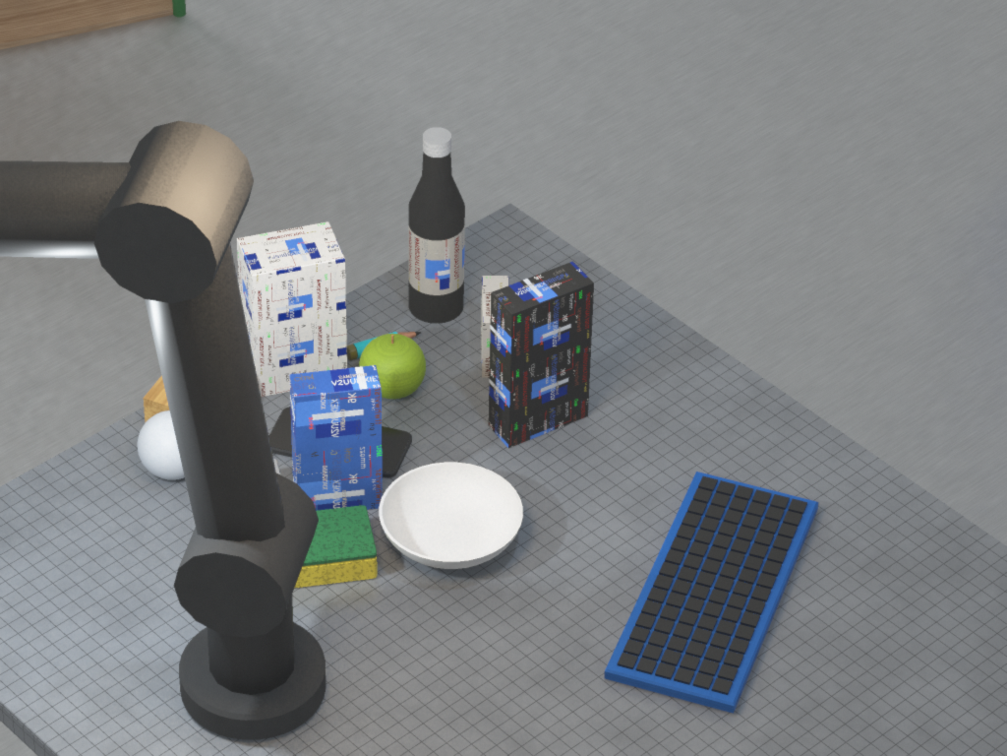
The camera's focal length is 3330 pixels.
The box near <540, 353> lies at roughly 3.39 m from the camera.
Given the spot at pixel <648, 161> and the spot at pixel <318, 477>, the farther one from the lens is the spot at pixel <648, 161>.
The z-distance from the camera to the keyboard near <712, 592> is 3.27 m.
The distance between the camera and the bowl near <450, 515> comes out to 3.37 m.
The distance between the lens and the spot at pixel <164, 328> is 2.85 m.
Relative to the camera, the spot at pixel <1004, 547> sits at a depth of 3.35 m.
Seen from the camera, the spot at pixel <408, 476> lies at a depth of 3.36 m.
